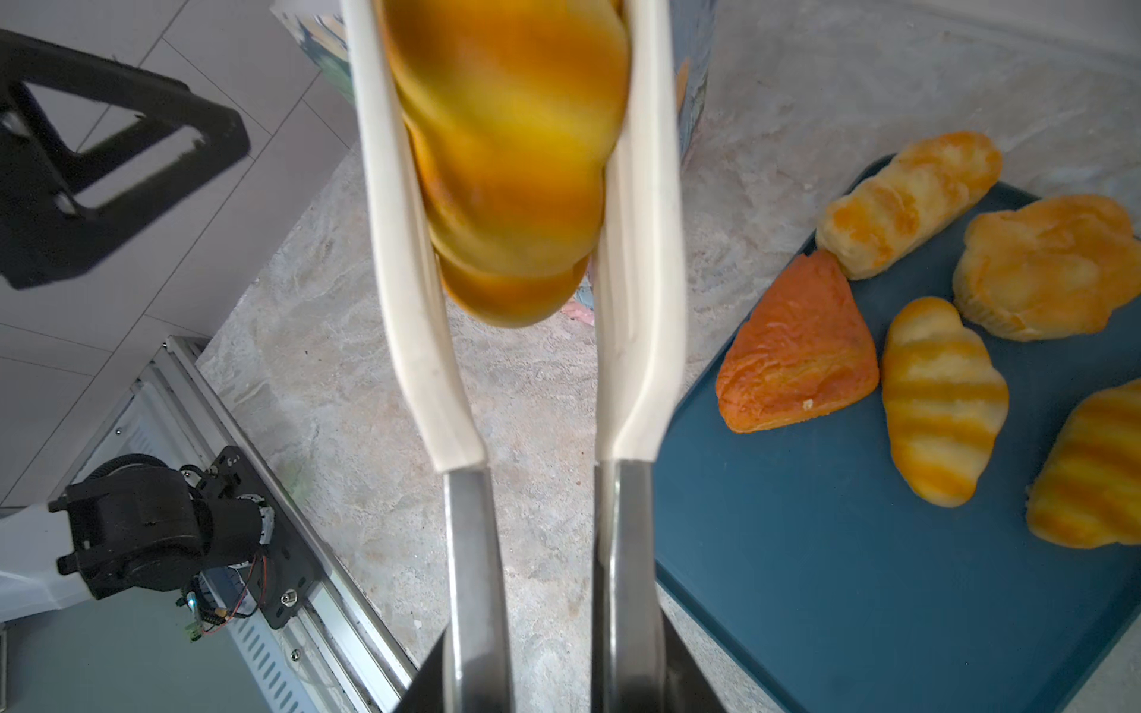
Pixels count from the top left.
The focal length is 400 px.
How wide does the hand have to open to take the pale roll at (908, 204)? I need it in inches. 2.3 in.
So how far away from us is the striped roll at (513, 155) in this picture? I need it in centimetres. 6.8 cm.
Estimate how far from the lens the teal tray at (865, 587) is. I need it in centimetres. 27.7 cm.
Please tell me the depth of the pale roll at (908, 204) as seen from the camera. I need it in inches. 11.1 in.
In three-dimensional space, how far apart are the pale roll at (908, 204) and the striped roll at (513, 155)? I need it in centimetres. 34.7 cm.
